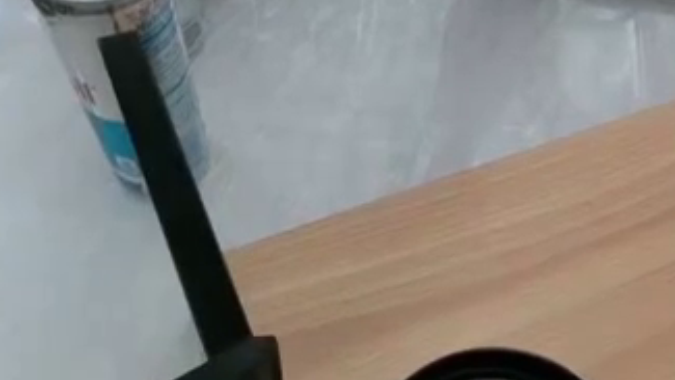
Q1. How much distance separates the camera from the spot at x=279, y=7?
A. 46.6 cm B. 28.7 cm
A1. A. 46.6 cm

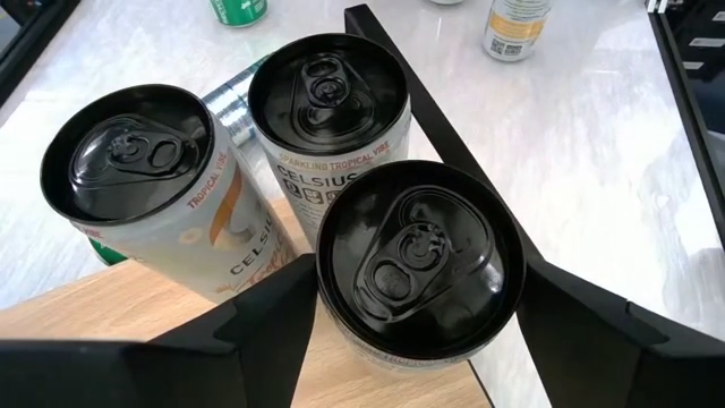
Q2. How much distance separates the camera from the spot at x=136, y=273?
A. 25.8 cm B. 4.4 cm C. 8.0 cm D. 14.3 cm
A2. A. 25.8 cm

